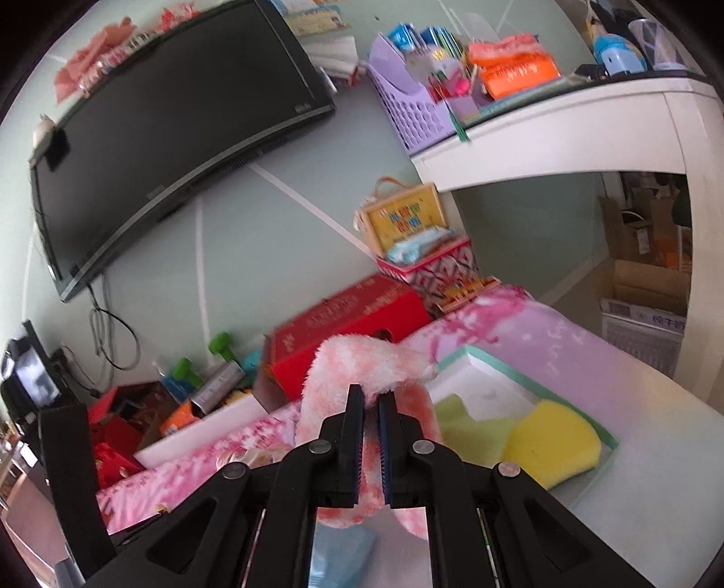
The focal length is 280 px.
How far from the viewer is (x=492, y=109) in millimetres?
333

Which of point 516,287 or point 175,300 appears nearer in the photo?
point 516,287

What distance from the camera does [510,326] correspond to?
361 mm

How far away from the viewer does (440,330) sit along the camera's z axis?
1.445 feet

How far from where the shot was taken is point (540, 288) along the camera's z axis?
992mm

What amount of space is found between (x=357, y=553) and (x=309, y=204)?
29.06 inches

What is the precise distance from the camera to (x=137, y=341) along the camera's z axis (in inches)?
25.64

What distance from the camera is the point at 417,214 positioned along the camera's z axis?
667 mm

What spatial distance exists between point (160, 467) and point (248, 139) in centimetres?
74.2

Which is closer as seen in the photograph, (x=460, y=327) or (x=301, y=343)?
(x=460, y=327)

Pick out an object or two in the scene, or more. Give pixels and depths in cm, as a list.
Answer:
- box (488,362): 30.2 cm
- monitor (172,136): 41.3 cm
- fluffy pink-and-white towel (362,362): 13.6 cm
- white desk (565,131): 24.1 cm

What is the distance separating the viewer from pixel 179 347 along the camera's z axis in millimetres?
699

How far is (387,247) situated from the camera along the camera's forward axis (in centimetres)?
67.6

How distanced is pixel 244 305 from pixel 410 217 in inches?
19.92

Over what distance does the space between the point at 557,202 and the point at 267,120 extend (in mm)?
1118

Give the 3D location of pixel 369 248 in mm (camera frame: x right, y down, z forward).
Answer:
(6, -200, 767)

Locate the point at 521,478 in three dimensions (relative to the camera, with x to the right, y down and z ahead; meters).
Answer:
(0.043, 0.044, 0.059)

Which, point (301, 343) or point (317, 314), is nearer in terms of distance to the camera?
point (301, 343)
